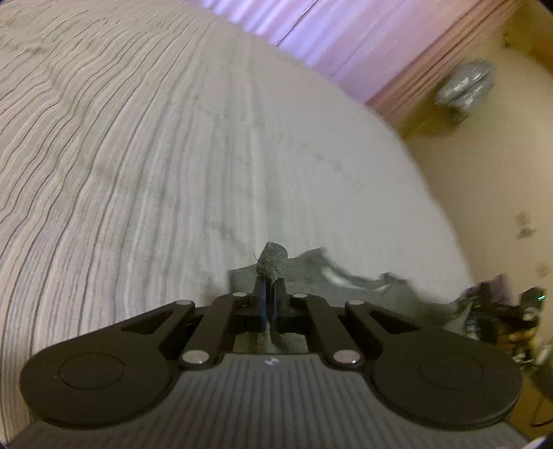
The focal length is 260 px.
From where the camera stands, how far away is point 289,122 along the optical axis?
46.7 centimetres

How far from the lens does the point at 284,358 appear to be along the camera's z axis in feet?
0.20

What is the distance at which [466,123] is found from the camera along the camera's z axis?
4.573 feet

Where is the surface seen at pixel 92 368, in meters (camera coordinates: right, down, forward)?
(-0.047, 0.036, 0.047)

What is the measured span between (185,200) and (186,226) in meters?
0.03

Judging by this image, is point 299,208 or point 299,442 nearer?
point 299,442

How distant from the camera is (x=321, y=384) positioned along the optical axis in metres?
0.05

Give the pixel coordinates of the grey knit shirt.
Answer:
(349, 290)

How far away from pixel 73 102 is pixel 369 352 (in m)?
0.32

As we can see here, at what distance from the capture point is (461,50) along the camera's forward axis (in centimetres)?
111.1

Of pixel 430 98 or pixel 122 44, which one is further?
pixel 430 98

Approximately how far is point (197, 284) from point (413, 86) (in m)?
1.90

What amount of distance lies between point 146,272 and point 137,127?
0.16 metres

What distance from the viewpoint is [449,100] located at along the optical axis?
54.44 inches

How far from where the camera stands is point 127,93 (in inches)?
9.67

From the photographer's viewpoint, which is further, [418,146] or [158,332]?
[418,146]

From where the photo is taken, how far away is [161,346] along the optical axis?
6.4cm

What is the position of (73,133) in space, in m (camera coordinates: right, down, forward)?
(-0.188, -0.089, 0.174)
